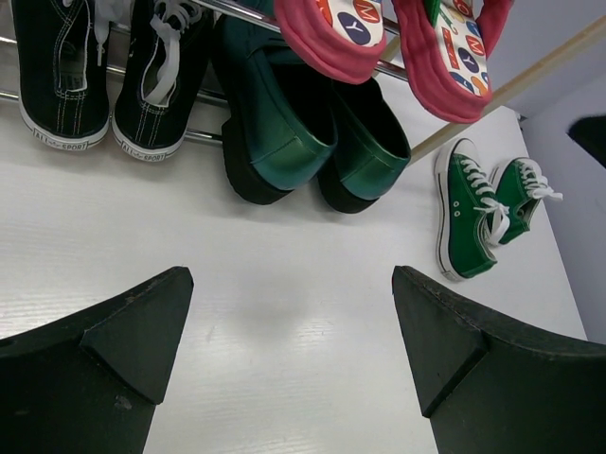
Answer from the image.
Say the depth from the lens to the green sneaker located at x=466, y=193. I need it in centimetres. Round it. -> roughly 56cm
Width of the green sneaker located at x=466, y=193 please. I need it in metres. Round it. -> roughly 0.09m
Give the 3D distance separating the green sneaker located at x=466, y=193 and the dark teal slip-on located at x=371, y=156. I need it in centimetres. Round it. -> roughly 25cm
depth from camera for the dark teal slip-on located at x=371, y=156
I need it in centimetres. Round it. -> roughly 39cm
